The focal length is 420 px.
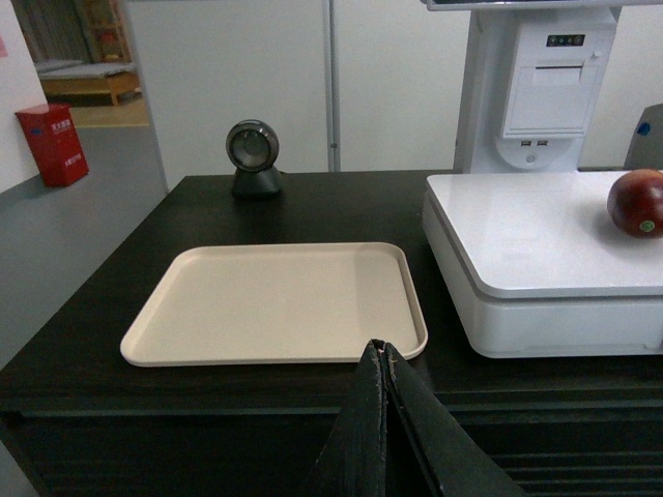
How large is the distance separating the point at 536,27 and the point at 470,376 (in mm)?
450

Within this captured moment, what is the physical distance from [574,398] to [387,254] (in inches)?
10.91

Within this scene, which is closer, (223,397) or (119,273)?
(223,397)

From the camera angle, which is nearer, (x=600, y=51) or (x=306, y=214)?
(x=600, y=51)

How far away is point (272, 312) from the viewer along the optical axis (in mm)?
468

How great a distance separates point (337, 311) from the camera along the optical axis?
1.522 ft

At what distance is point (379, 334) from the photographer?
0.43 meters

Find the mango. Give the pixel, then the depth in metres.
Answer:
[637,203], 0.383 metres

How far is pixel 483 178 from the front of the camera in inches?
22.45

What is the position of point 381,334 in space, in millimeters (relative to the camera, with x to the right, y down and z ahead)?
(42, 80, 427)

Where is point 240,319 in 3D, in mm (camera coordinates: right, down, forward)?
(-109, 69, 459)

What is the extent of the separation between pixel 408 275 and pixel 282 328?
0.16 m

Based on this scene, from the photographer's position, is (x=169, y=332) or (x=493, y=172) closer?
(x=169, y=332)

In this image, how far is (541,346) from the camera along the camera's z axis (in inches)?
14.41

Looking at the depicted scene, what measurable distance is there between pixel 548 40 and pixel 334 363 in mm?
490

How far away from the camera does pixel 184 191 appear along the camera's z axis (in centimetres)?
79.6

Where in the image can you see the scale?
[518, 237]

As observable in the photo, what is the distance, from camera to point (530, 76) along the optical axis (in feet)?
1.82

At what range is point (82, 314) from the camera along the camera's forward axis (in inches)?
18.70
